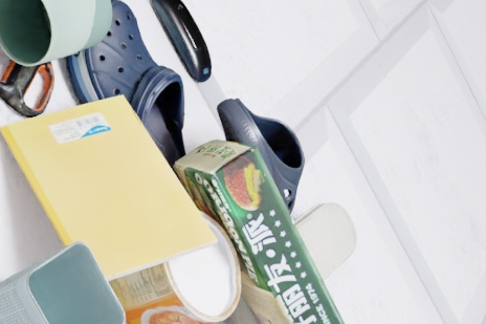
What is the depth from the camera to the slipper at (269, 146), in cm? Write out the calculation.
Opposite edges: (218, 104), (296, 193)
Real size across the line of sight: about 14.2 cm
Size in pixels = sqrt((296 - 218)^2 + (193 - 104)^2) = 118 px
Focal length: about 960 px
Distance = focal length * real size / size in pixels = 960 * 14.2 / 118 = 115.5 cm
